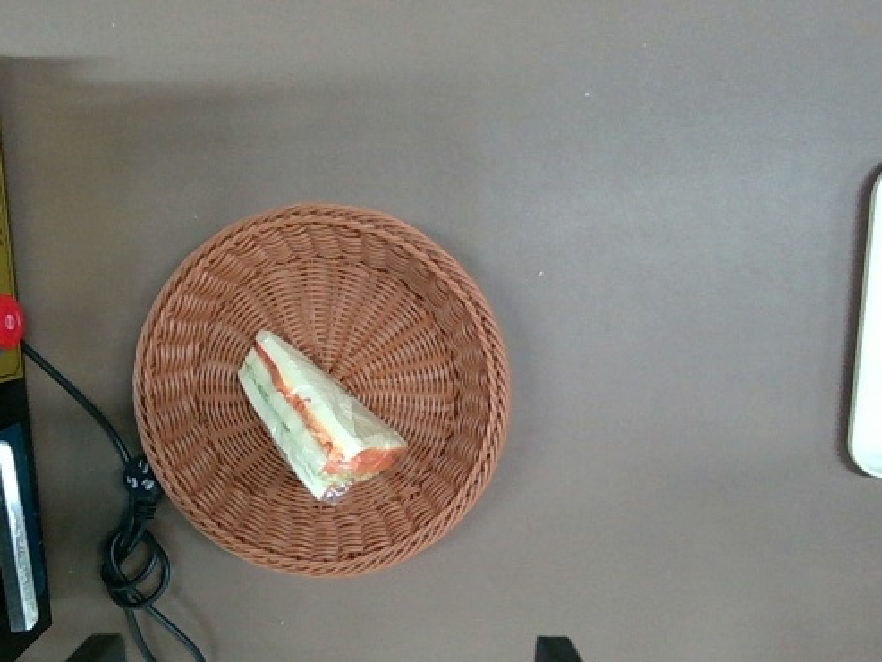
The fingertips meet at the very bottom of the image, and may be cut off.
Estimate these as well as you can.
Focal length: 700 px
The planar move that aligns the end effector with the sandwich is 3.3 centimeters left and 0.2 centimeters up.
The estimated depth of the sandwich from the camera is 49.0 centimeters.
